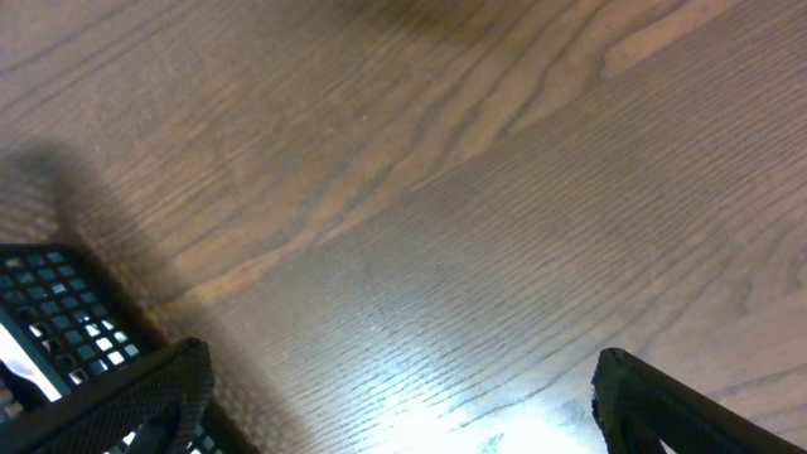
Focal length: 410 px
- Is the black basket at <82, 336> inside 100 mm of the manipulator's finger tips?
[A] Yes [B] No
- B
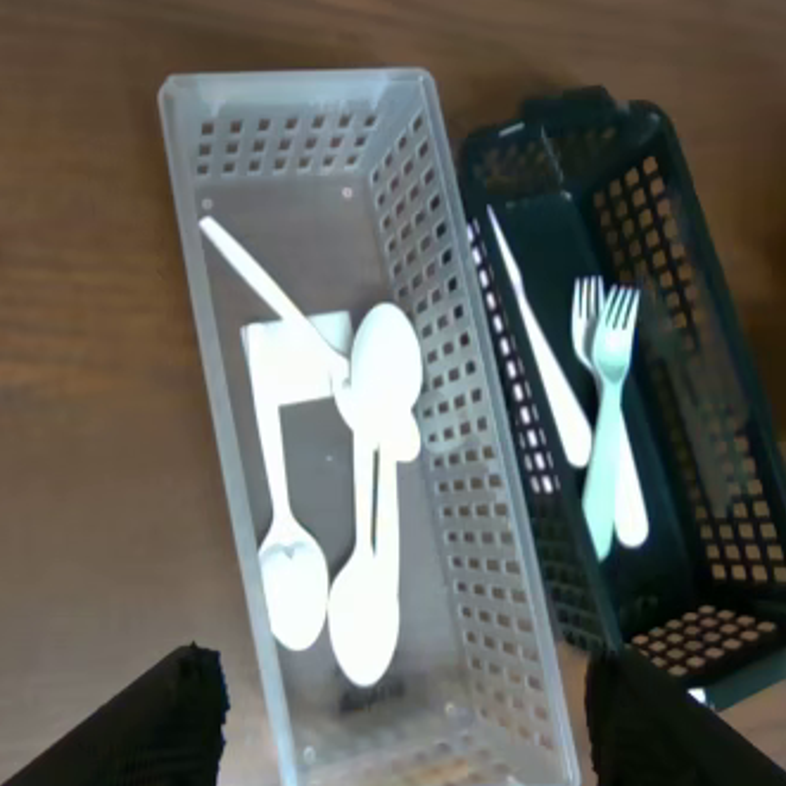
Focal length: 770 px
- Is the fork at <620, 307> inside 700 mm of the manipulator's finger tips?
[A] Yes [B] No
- A
